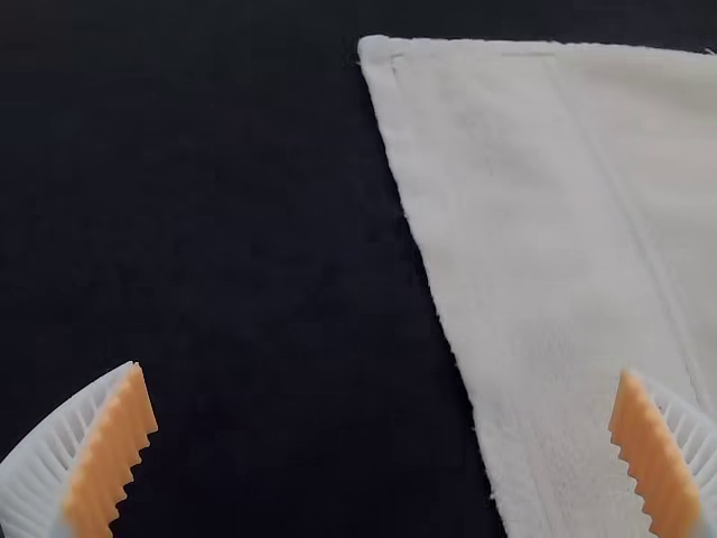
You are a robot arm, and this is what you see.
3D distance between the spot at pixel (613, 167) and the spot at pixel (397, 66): 9.8 cm
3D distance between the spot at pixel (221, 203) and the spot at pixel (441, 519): 12.8 cm
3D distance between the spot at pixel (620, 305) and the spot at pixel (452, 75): 11.7 cm
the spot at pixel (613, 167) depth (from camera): 23.0 cm
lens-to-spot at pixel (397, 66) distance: 24.5 cm
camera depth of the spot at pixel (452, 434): 17.9 cm
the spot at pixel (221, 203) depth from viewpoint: 20.8 cm
